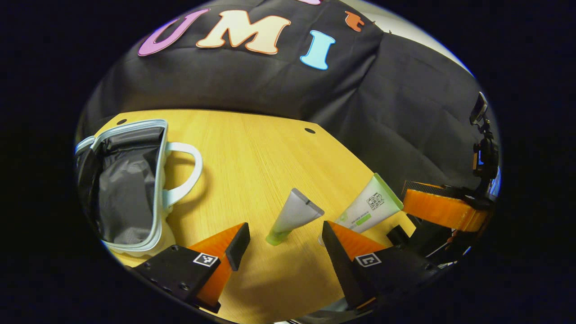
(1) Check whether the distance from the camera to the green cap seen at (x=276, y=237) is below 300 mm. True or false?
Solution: True
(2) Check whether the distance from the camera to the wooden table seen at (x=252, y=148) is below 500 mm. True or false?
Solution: True
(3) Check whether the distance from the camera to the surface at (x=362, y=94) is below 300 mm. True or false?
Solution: False
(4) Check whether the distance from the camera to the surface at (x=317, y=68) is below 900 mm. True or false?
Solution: True
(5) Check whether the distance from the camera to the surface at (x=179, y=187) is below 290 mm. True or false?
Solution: True
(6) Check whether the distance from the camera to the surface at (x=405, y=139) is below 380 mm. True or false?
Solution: False
